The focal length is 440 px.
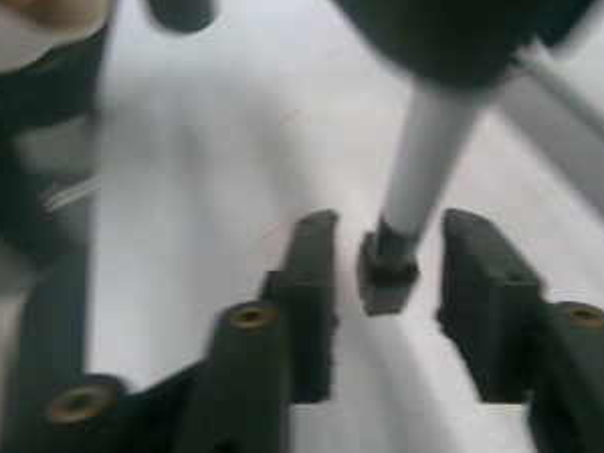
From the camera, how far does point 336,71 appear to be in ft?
0.862

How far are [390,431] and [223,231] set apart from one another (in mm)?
119

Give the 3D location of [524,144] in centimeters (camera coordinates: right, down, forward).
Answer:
(10.4, -3.8, 19.4)

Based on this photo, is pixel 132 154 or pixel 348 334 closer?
pixel 348 334

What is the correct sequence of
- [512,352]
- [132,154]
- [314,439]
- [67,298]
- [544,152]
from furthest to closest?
1. [132,154]
2. [67,298]
3. [544,152]
4. [314,439]
5. [512,352]

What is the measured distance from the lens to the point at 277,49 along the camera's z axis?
293 millimetres

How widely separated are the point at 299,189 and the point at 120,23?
25.7 cm

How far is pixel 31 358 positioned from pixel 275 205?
0.131 metres

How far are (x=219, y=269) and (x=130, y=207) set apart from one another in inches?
2.93

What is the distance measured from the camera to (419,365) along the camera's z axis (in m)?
0.157

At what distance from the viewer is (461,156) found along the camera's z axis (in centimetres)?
20.1

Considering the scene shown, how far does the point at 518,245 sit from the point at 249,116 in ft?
0.547

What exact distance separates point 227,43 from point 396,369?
0.253 meters

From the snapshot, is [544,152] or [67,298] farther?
[67,298]

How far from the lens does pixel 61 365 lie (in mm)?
205

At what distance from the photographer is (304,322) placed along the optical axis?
7.0cm

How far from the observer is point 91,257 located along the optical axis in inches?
9.35

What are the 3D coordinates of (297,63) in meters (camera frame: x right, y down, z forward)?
(-0.002, -0.103, 0.278)

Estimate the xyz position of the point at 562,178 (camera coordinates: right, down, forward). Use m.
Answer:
(0.113, -0.021, 0.179)

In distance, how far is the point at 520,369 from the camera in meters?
0.071

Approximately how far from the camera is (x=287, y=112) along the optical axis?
25.5 centimetres

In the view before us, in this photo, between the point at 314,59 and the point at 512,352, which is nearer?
the point at 512,352

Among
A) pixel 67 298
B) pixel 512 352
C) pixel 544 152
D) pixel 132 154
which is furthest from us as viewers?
pixel 132 154
